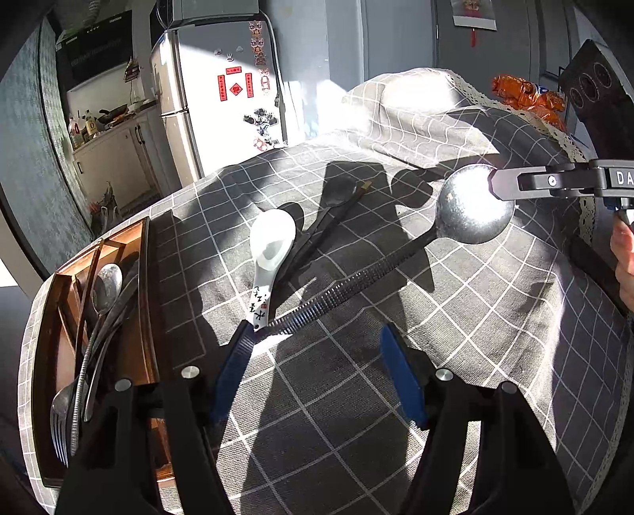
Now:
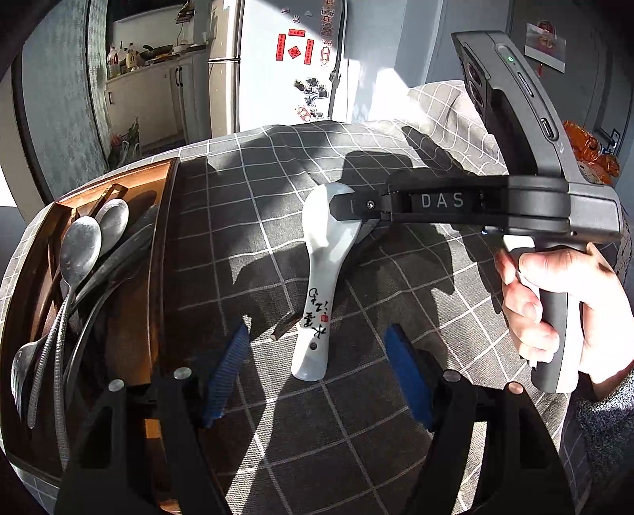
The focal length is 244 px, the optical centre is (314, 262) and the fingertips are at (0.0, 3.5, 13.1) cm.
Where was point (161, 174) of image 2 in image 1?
[137, 234]
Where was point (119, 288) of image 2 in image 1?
[121, 327]
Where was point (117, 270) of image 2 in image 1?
[121, 314]
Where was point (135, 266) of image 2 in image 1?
[130, 309]
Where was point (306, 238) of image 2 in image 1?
[253, 257]
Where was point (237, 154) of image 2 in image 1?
[196, 202]
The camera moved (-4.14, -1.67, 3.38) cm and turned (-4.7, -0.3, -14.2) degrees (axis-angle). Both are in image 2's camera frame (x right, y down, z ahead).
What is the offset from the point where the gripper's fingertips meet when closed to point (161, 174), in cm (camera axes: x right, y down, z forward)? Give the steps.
In image 1: (137, 234)
Lens distortion: too large to triangulate
Estimated depth ≈ 20.1 cm
Right of the camera ≈ -15.6 cm
Down from the camera ≈ -9.0 cm
Offset = (right, down, depth) - fingertips = (-15.6, -9.0, 20.1) - (0.0, 3.5, 13.1) = (-15.6, -12.5, 7.0) cm
Would closing now pinch that exact spot? no
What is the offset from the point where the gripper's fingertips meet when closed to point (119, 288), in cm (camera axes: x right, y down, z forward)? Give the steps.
In image 1: (121, 327)
Lens distortion: noticeable, but triangulation still works here
Without the rotation = (121, 327) rotated by (4.7, 0.3, 14.2) degrees = (118, 258)
Disparity in y = 258 - 288 = -30 px
Pixels from centre = 258 - 262 = -4 px
Depth = (focal length × move down - pixels from centre × move ahead) / disparity = (244 × (-1.67) - (-4) × 3.38) / (-30) = (-407.48 - (-13.52)) / (-30) = -393.96 / (-30) = 13.1 cm
Right of the camera ≈ -13.8 cm
Down from the camera ≈ 1.9 cm
Offset = (right, down, depth) - fingertips = (-13.8, 1.9, 13.1) - (0.0, 3.5, 13.1) = (-13.8, -1.6, 0.0) cm
Would closing now pinch that exact spot? no
